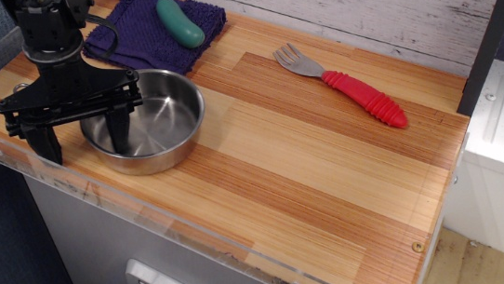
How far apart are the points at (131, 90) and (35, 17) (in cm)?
9.8
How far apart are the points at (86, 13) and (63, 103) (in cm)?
6.9
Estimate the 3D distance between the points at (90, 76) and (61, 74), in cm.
3.8
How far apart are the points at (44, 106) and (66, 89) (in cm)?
2.2
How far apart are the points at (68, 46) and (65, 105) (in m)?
0.053
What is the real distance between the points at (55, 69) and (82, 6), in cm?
4.8
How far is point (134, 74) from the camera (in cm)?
42.5
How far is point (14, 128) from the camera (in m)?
0.415
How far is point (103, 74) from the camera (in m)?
0.426
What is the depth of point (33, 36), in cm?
36.7
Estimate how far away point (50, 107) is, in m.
0.405
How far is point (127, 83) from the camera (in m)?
0.418
